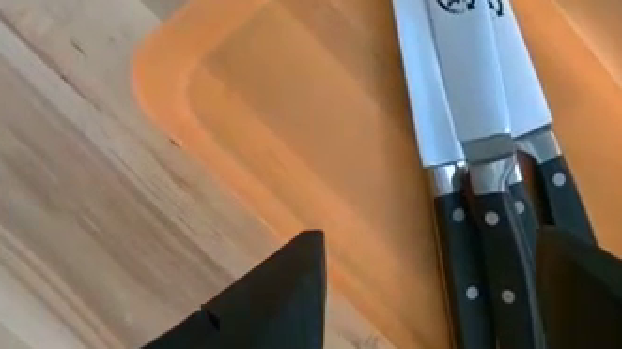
1. From where the camera is, is the point at (547, 316) the more distant one compared to the point at (581, 128)?
No
2. How far from the camera would you say the knife blade at pixel (468, 15) is?
Roughly 25.9 centimetres
3. Could you estimate how far the point at (457, 173) is from the camera?
Roughly 27.1 centimetres
4. Compute the depth of the point at (453, 284) in camera coordinates.
Roughly 27.1 centimetres
5. From the camera, how far is the point at (373, 104)?
Roughly 28.2 centimetres
